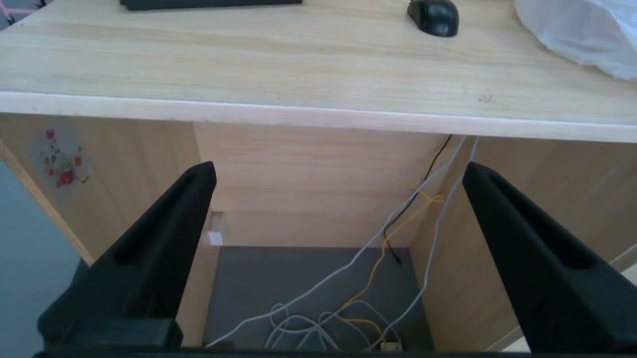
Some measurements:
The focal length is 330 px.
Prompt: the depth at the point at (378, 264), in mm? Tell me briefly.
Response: The range from the camera to the point at (378, 264) is 1210 millimetres.

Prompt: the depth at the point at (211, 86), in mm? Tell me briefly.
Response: The range from the camera to the point at (211, 86) is 276 millimetres.

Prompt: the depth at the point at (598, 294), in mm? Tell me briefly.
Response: The range from the camera to the point at (598, 294) is 73 millimetres.

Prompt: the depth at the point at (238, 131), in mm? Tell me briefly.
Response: The range from the camera to the point at (238, 131) is 845 millimetres.

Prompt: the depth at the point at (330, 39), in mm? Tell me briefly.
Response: The range from the camera to the point at (330, 39) is 345 millimetres.

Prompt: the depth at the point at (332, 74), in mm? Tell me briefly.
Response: The range from the camera to the point at (332, 74) is 304 millimetres.

